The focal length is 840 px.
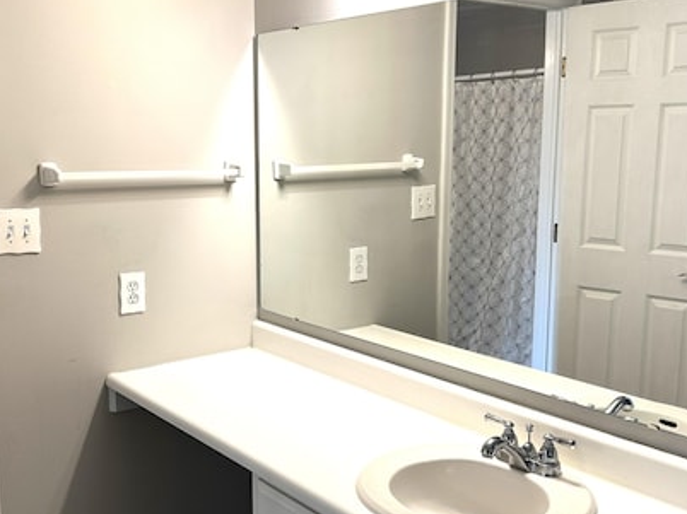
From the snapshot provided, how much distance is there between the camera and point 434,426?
194 centimetres

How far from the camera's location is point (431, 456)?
172 cm

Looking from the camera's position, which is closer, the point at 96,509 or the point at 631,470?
the point at 631,470

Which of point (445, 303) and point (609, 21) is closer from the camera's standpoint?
point (609, 21)

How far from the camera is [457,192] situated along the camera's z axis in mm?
2058

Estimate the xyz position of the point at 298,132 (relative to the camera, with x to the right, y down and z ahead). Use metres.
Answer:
(-0.13, -0.37, 2.48)

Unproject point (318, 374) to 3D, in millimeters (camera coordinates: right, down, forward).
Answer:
(-70, 329, 2329)

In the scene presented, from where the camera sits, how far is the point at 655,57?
1.60m

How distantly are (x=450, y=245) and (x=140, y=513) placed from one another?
1.24 meters

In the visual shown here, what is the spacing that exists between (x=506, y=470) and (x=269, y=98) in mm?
1341

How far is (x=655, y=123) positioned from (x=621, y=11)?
224 mm

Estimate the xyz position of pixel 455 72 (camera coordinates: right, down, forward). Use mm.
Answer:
(263, -437, 2026)

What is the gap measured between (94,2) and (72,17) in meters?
0.08

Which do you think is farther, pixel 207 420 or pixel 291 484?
pixel 207 420

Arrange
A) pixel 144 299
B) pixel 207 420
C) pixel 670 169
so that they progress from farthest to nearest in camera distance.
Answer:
pixel 144 299
pixel 207 420
pixel 670 169

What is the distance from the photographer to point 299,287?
2486mm

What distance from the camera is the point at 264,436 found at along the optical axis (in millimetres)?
1837

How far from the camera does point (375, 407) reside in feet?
6.78

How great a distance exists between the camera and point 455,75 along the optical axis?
203cm

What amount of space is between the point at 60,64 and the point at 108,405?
3.10 feet

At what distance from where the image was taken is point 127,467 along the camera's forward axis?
2418 millimetres

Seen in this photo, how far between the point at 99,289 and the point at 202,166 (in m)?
0.47

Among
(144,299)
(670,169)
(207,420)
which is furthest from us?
(144,299)
